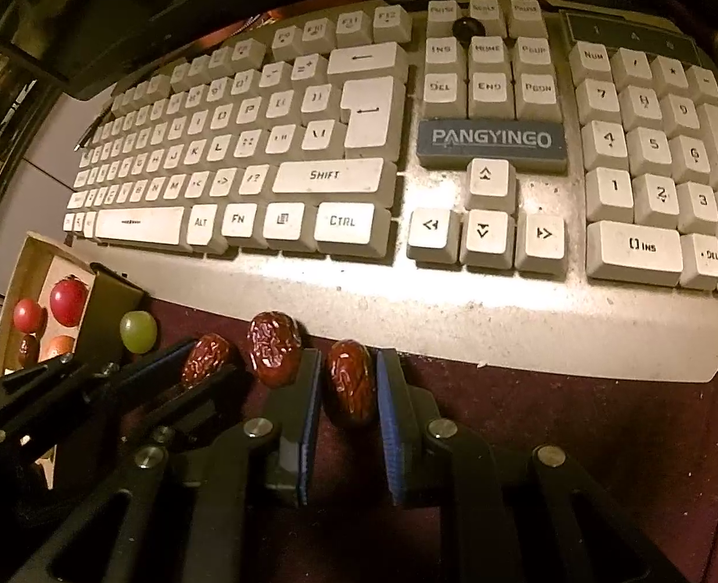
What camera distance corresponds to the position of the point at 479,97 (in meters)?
0.110

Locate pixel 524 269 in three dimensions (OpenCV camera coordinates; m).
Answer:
(0.054, -0.006, 0.108)

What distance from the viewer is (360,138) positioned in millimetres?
126

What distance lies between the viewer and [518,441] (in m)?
0.104

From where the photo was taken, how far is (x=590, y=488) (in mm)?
56

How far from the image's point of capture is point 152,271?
0.608 feet

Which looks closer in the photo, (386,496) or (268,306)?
(386,496)

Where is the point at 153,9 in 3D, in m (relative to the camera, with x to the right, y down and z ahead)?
(-0.134, -0.183, 0.149)

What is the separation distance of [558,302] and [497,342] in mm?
25

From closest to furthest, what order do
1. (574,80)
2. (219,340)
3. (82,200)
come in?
1. (574,80)
2. (219,340)
3. (82,200)

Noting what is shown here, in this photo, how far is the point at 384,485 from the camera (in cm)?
11.4

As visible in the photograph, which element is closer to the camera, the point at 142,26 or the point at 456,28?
the point at 456,28

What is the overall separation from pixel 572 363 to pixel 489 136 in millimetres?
84

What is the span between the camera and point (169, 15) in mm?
157

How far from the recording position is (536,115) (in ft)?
0.347

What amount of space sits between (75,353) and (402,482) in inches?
6.86

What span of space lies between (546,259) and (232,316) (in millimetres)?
131

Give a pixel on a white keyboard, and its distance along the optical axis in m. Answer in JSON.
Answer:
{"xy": [467, 295], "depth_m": 0.121}
